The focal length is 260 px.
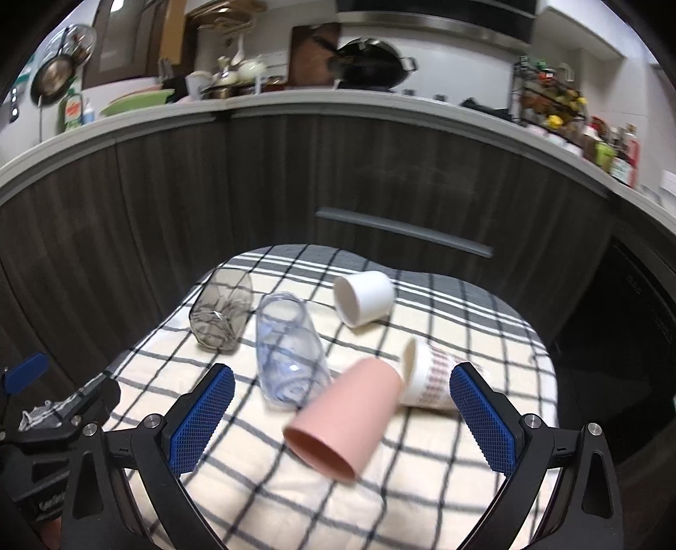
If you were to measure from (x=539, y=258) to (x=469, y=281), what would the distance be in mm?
261

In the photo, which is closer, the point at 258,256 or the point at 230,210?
the point at 258,256

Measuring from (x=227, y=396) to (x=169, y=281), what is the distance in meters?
0.83

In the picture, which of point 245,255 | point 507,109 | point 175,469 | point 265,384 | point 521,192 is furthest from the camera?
point 507,109

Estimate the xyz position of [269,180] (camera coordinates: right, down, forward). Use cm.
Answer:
(-25.0, -38.0, 82.1)

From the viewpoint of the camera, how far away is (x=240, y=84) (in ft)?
3.06

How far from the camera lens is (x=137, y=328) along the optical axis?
2.054 ft

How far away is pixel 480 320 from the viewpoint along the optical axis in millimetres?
374

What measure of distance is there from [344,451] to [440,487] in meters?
0.12

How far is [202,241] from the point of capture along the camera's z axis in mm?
844

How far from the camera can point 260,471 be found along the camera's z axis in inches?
7.35

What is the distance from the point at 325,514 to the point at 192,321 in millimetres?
242

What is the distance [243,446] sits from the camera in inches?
8.03

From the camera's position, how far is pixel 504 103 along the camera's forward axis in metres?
0.79

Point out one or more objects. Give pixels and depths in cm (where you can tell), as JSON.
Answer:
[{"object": "patterned paper cup", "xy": [431, 375], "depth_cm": 22.3}, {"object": "checked cloth", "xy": [262, 487], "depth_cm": 17.4}, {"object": "smoky square glass", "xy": [220, 315]}, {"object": "pink cup", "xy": [344, 419], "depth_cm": 17.6}, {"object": "white cup", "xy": [363, 298], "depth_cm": 31.0}, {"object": "clear blue-tinted cup", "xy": [290, 351]}]

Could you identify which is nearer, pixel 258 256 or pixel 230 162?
pixel 258 256

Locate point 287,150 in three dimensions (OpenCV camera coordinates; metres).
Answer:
(-0.175, -0.449, 0.738)

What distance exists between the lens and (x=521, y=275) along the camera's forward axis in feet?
2.34
